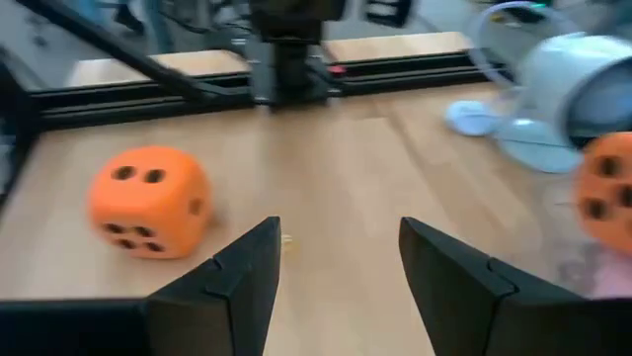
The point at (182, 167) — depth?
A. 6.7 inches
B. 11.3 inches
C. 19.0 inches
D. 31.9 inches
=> B. 11.3 inches
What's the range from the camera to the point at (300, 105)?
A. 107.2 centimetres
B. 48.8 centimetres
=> B. 48.8 centimetres
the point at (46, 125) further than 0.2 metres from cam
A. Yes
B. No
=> A. Yes
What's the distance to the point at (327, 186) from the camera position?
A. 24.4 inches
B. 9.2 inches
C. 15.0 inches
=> C. 15.0 inches
